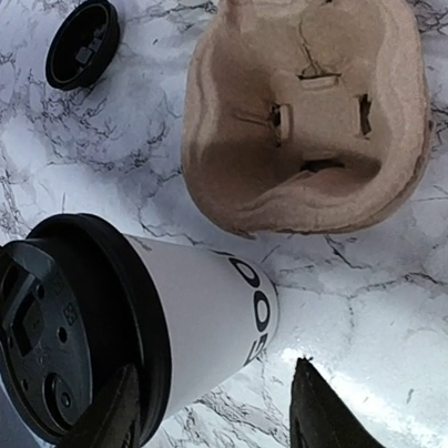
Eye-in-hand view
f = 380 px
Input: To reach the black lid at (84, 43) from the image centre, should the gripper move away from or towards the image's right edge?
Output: Away from.
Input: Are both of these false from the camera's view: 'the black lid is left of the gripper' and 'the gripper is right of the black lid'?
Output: No.
